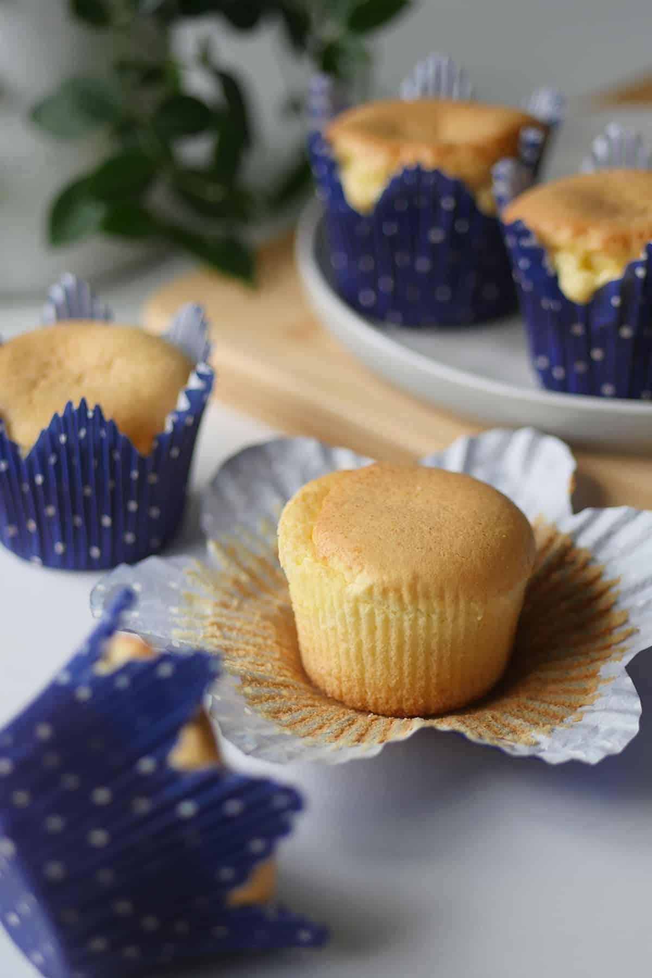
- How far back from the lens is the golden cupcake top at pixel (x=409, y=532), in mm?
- 409 millimeters
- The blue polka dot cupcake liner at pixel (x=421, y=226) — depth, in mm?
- 542 millimeters
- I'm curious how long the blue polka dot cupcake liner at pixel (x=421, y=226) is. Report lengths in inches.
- 3.4 inches
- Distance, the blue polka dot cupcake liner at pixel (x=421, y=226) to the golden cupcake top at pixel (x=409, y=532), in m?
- 0.162 meters
